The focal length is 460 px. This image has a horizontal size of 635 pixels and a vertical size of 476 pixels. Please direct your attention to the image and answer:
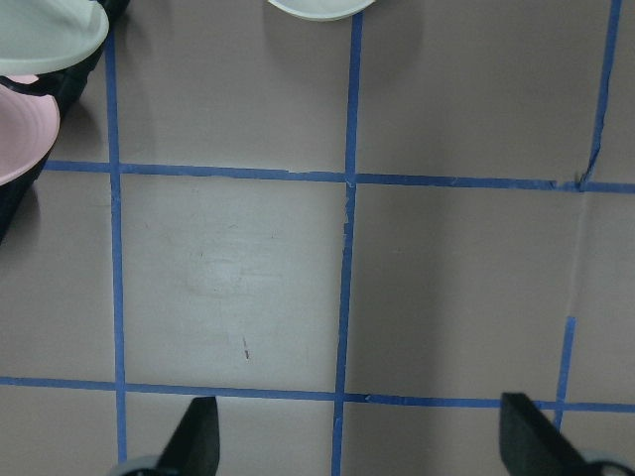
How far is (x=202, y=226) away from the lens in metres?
0.478

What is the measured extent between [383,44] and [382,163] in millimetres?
114

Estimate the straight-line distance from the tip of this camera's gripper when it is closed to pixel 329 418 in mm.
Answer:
379

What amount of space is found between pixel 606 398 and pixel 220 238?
17.88 inches

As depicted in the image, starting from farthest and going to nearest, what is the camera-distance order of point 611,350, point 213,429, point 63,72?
1. point 611,350
2. point 63,72
3. point 213,429

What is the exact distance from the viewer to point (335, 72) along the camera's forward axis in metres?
0.450

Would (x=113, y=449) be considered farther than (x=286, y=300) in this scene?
Yes

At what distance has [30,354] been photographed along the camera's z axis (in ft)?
1.652

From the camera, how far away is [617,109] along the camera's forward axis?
45.1cm

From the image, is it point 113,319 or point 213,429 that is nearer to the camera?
point 213,429

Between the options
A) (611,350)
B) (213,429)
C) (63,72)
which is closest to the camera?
(213,429)

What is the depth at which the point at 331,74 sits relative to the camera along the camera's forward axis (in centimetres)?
45.0

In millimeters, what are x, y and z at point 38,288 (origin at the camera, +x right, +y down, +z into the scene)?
(-301, 52, 491)

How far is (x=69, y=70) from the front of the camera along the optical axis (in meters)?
0.432

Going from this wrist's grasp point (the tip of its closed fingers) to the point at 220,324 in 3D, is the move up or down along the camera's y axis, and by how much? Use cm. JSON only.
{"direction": "down", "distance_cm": 3.4}

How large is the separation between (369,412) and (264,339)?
142mm

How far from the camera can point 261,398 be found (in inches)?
20.03

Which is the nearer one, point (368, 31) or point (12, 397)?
point (368, 31)

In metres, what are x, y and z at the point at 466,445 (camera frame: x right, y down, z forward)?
(0.164, 0.231, 0.515)

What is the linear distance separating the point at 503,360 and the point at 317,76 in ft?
1.167

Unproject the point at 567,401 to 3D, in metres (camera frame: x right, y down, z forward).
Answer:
(0.271, 0.177, 0.504)

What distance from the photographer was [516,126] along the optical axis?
0.455 meters

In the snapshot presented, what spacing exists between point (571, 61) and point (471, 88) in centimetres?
9.8

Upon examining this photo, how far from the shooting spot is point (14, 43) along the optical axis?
0.360 m

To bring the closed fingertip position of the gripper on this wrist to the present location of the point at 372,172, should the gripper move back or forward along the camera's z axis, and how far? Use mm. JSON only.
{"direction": "forward", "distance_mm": 305}

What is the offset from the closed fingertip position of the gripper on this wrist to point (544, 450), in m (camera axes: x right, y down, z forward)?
(0.044, -0.004, -0.045)

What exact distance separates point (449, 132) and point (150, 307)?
36.1 centimetres
